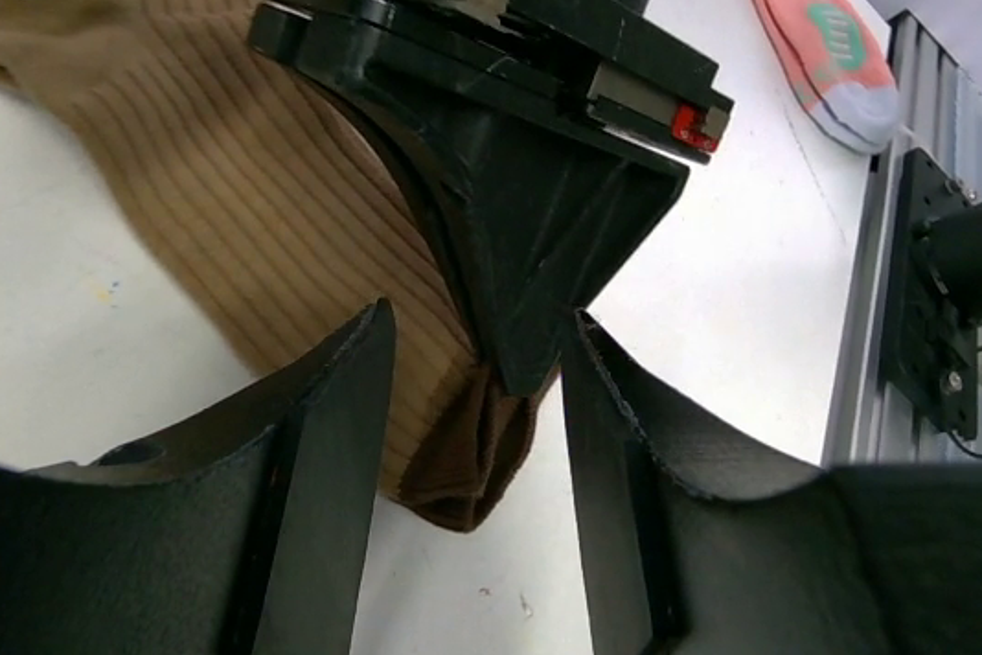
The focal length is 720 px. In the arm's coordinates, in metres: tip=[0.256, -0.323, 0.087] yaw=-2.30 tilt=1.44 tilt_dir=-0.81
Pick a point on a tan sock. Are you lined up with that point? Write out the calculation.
Tan sock: pixel (254, 194)
Spot straight below the gripper: (340, 411)
Gap right in the image ≈ -0.038 m
Gap up in the image ≈ 0.057 m
Image right, in the arm's axes = (cos(yaw), sin(yaw)) = (cos(-2.30), sin(-2.30)) = (-0.666, -0.746)
Image up, in the arm's axes = (-sin(yaw), cos(yaw)) = (0.746, -0.666)
Move = gap right * image right + gap up * image up = -0.038 * (-0.666, -0.746) + 0.057 * (0.746, -0.666) = (0.068, -0.010) m
Target = tip + move = (0.256, -0.323) + (0.068, -0.010) = (0.324, -0.333) m
Distance to move = sqrt(0.068^2 + (-0.010)^2) = 0.069 m
Lined up (within 0.02 m)? 0.069 >= 0.02, so no
